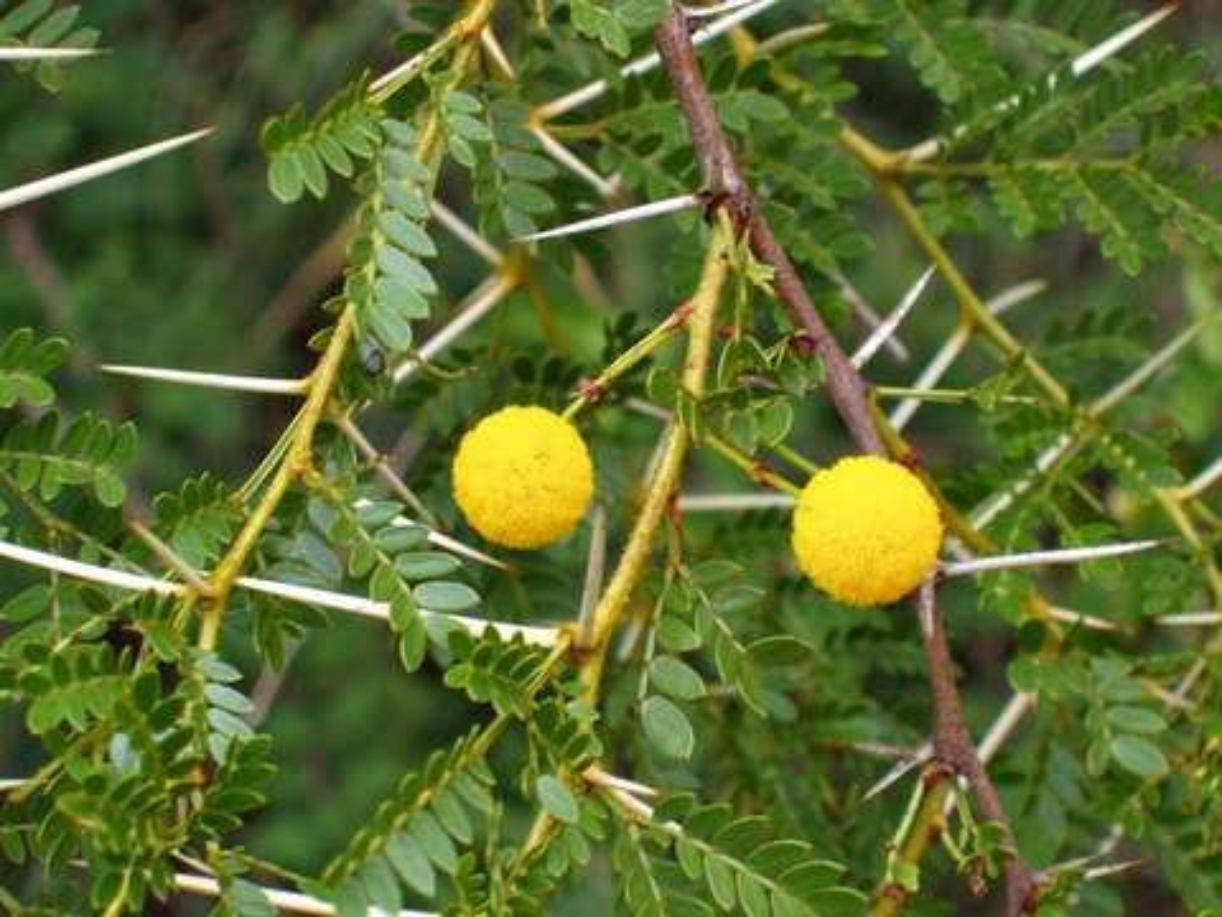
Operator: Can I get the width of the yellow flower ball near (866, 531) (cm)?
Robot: 1.2cm
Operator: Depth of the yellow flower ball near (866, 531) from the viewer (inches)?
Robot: 8.9in
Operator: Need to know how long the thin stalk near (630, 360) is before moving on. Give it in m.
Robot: 0.013m
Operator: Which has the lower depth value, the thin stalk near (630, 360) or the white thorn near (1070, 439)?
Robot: the thin stalk
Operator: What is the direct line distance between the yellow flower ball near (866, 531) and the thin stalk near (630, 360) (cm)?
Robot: 2.3cm
